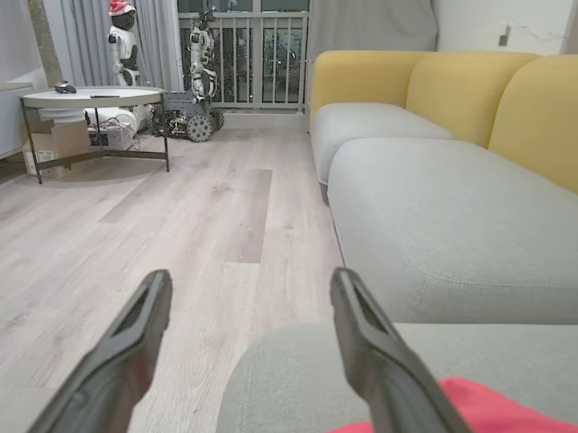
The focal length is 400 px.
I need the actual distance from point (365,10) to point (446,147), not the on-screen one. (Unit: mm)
It's about 2277 mm.

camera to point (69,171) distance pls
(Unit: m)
About 2.313 m.

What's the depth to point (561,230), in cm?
The camera is 83.7 cm from point (561,230).

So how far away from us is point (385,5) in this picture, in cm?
It's roughly 323.6 cm from the lens.

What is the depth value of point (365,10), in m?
Roughly 3.276 m from the viewpoint.

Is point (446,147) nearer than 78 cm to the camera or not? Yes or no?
No

